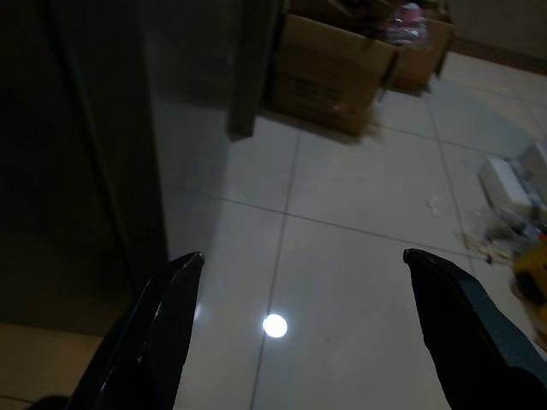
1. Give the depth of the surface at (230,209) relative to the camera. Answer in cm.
About 101.9cm from the camera.
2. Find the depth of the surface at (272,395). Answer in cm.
Maybe 74.0cm.
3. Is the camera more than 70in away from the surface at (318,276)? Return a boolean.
false
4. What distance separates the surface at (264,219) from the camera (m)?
It's roughly 1.018m from the lens.
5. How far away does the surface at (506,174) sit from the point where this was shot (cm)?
I'd estimate 121.9cm.
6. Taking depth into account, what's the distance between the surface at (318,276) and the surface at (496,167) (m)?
Around 0.822m, point to point.
